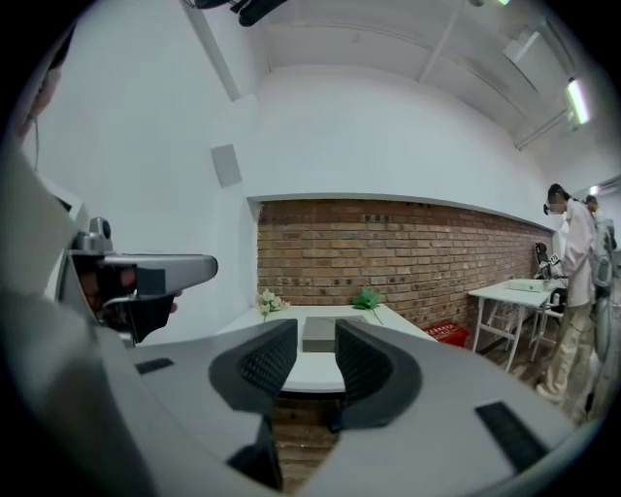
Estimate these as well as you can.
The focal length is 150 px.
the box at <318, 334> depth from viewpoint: 43.3cm
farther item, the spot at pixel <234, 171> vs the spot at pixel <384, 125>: The spot at pixel <384, 125>
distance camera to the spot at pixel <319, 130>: 85.3cm
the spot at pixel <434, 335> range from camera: 70.8cm
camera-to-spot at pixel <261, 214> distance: 95.8cm
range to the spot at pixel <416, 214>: 93.6cm
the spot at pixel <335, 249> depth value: 92.0cm
